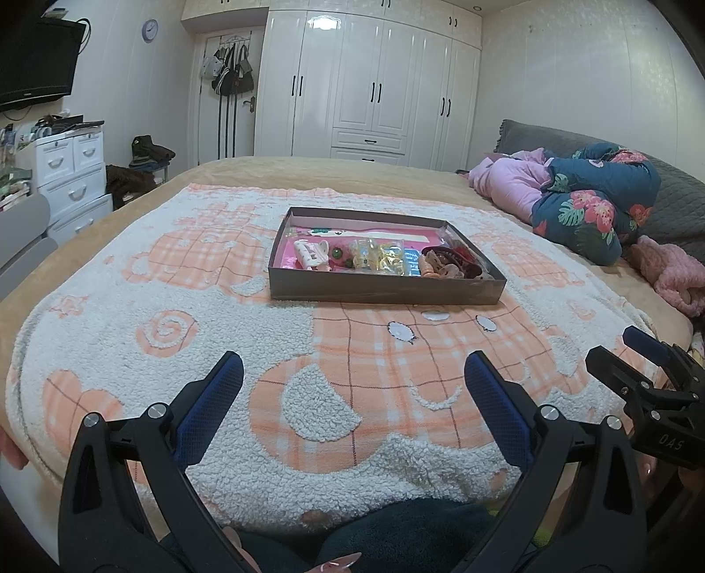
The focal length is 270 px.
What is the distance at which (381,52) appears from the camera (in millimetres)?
2036

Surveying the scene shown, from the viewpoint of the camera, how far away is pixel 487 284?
12.52 inches

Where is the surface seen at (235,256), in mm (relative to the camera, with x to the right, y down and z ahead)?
(-166, -35, 359)

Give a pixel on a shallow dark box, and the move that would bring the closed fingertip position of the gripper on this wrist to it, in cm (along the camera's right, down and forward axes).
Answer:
[384,291], offset (3.6, -2.3, 17.2)

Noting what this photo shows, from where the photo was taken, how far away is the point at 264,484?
127mm

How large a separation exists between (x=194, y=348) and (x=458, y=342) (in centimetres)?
25.4

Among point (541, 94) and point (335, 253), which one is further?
point (541, 94)

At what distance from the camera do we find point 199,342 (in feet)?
0.698

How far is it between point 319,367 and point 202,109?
11.768ft

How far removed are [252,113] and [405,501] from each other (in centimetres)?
343.7

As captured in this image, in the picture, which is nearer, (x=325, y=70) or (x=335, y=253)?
(x=335, y=253)

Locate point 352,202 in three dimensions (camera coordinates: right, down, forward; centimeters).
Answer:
(0.1, -19.3, 64.9)

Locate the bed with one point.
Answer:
(335,174)

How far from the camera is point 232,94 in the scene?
2424mm

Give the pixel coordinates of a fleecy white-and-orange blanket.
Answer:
(247,309)

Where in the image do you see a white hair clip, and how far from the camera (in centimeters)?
(311, 254), 33.9 centimeters

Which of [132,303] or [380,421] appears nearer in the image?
[380,421]

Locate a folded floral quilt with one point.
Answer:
(590, 199)

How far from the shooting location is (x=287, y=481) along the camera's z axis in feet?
0.433

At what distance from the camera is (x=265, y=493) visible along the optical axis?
0.123 meters

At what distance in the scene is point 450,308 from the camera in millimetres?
316

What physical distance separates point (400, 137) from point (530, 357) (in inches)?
112.21
